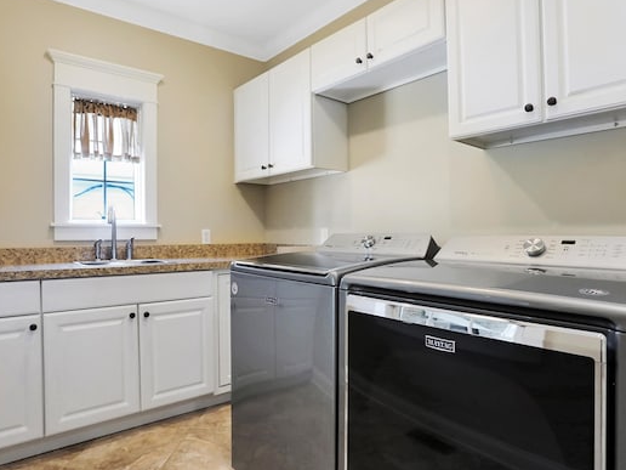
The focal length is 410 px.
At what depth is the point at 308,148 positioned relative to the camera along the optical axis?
2449 millimetres

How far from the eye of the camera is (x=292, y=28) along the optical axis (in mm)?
2960

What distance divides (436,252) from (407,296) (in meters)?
0.87

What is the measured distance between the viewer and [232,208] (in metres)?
3.17

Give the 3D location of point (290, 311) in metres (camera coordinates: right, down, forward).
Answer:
(-0.09, 0.29, 1.55)

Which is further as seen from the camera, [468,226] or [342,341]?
[468,226]

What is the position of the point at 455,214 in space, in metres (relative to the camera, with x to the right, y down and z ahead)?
(0.69, -0.10, 2.04)

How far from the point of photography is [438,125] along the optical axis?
2.11 m

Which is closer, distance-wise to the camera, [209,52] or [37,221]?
[37,221]

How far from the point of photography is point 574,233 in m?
1.63

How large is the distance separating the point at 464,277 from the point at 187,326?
65.7 inches

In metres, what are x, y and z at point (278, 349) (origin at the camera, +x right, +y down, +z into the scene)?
(-0.14, 0.44, 1.60)

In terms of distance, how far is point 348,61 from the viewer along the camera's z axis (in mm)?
2189

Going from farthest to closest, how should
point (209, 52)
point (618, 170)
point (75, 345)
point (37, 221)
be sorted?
point (209, 52)
point (37, 221)
point (75, 345)
point (618, 170)

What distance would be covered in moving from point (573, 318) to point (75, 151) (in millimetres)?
2703

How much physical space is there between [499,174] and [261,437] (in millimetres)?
1519

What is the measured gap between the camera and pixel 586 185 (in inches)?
63.8

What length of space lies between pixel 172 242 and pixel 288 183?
0.94m

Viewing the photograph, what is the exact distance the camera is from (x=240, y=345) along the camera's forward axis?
1.80m

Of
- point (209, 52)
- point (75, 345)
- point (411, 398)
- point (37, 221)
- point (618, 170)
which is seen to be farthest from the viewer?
point (209, 52)

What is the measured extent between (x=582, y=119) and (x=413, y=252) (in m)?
0.82

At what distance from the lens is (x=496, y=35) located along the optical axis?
1.56 meters

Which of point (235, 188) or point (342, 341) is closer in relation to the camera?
point (342, 341)
